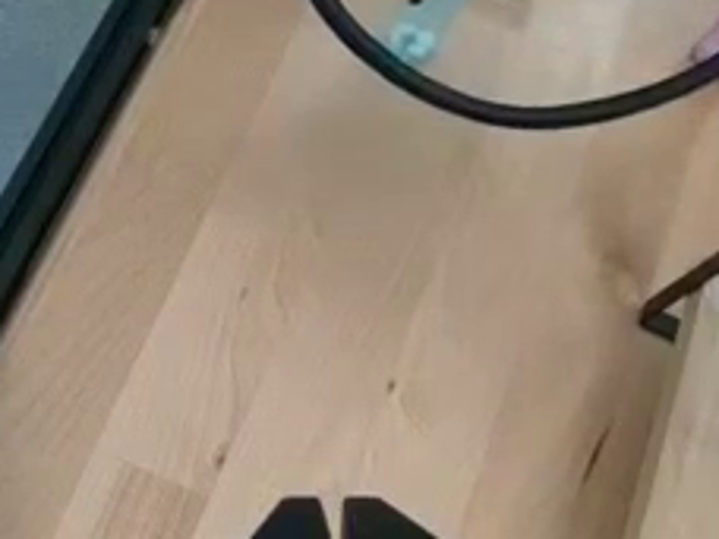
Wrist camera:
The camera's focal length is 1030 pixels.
Question: Would you say the surface at (99,39) lies more than 65 cm from where the camera is?
A: Yes B: No
Answer: B

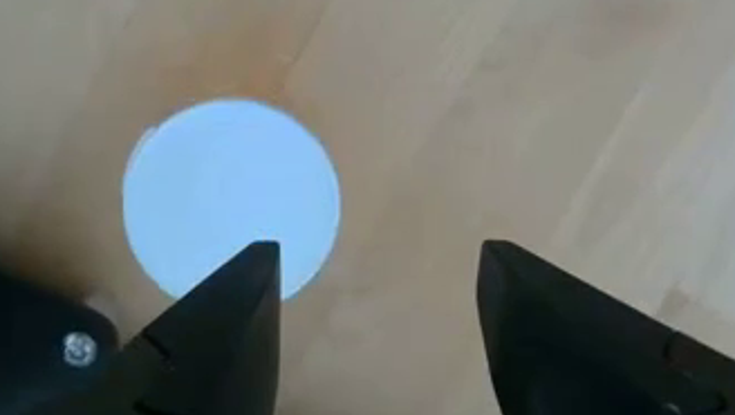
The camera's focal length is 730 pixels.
Question: Would you say the surface at (633,317) lies more than 10 cm from where the camera is?
A: Yes B: No
Answer: B

